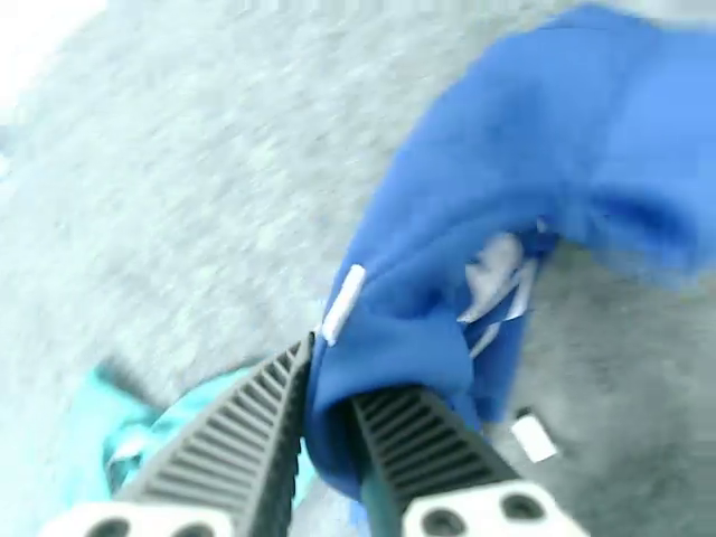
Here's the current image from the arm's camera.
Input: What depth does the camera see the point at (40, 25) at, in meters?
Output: ~0.400 m.
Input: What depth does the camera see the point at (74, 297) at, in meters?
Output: ~0.380 m.
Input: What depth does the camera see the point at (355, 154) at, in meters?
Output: ~0.314 m.
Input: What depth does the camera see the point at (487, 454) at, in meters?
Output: ~0.088 m.
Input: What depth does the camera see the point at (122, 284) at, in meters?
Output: ~0.366 m.
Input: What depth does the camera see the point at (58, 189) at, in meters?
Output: ~0.401 m.
